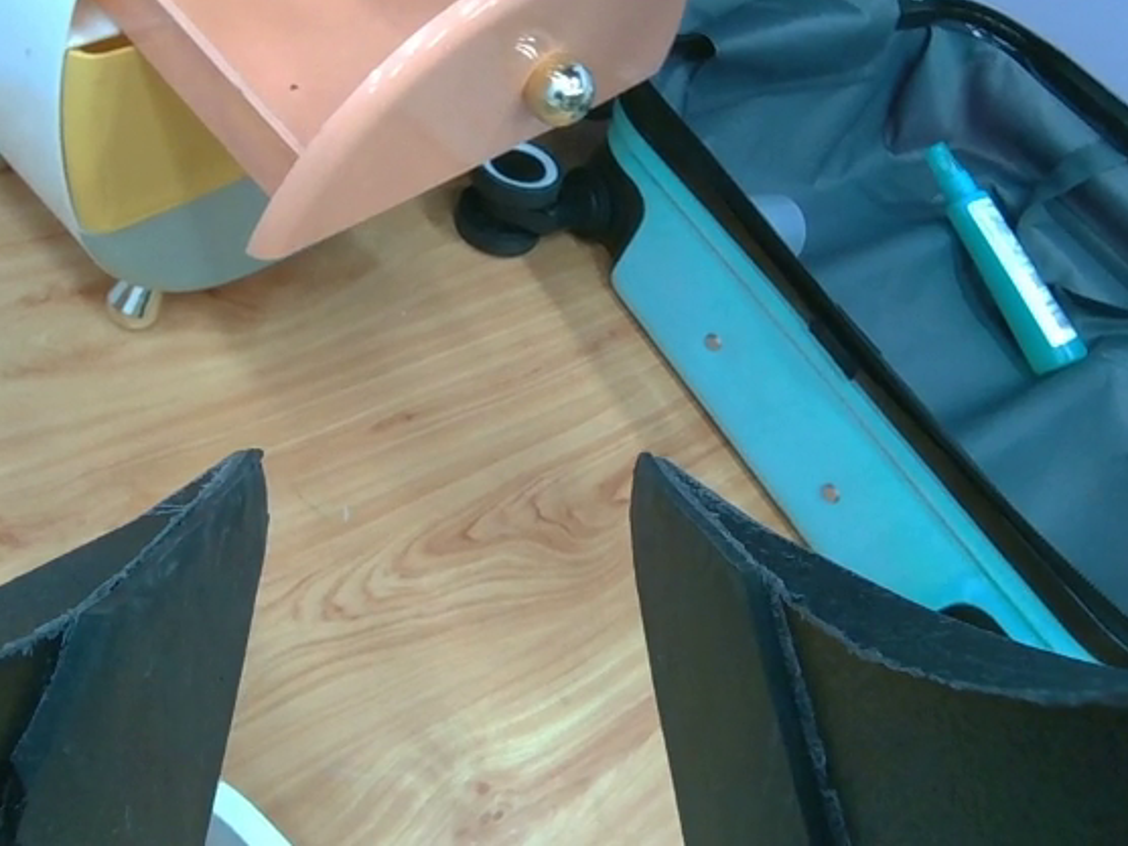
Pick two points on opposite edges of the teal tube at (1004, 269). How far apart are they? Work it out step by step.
True size ≈ 17.6 cm
Edge pixels: (931, 146), (1062, 365)
Size in the image = √((1062 - 931)² + (365 - 146)²) = 255 px
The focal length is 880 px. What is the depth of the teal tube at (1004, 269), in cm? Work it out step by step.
Distance = focal length × true size / size in the image = 880 × 17.6 / 255 = 60.7 cm
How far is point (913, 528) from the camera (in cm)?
39.3
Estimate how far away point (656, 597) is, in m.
0.127
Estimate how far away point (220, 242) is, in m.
0.381
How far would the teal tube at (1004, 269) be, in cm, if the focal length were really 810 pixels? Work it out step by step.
Distance = focal length × true size / size in the image = 810 × 17.6 / 255 = 55.9 cm
